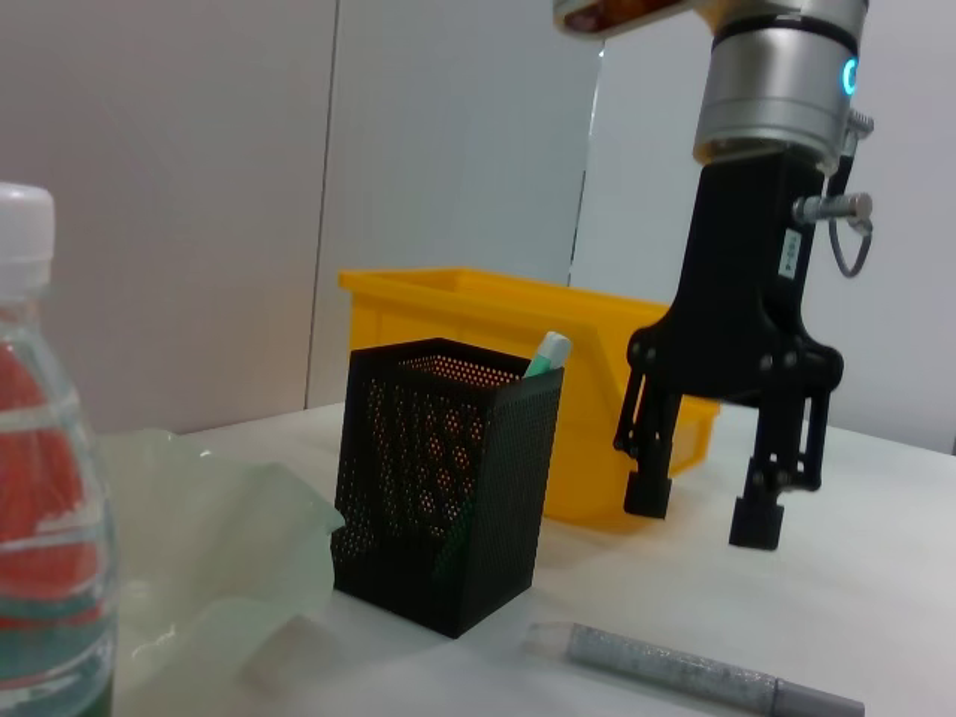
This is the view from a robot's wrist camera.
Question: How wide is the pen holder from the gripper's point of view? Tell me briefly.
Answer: The pen holder measures 9.6 cm across.

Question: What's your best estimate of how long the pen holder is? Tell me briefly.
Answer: A ruler laid along the pen holder would read about 13.5 cm.

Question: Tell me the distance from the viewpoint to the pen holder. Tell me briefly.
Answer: The range from the camera to the pen holder is 37.5 cm.

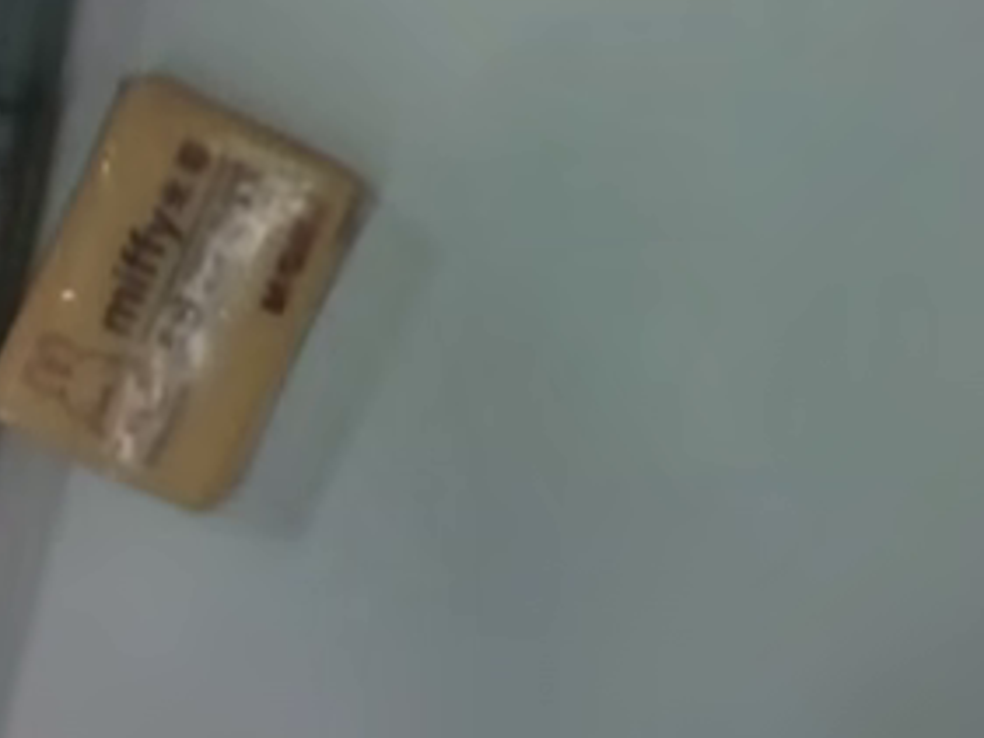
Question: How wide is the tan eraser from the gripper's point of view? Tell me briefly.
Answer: The tan eraser measures 2.2 cm across.

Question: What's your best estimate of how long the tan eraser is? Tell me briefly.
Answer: A ruler laid along the tan eraser would read about 3.2 cm.

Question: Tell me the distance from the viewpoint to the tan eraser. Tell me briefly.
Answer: The range from the camera to the tan eraser is 17.9 cm.

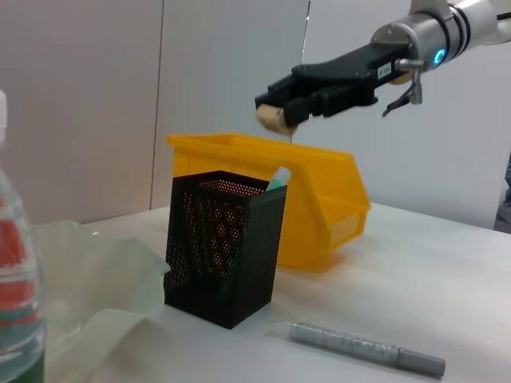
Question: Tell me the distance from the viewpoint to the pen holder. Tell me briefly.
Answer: The range from the camera to the pen holder is 37.5 cm.

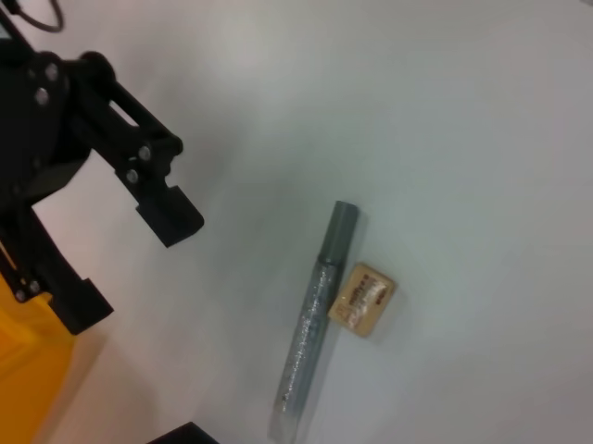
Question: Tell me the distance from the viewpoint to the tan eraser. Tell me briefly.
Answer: The range from the camera to the tan eraser is 28.4 cm.

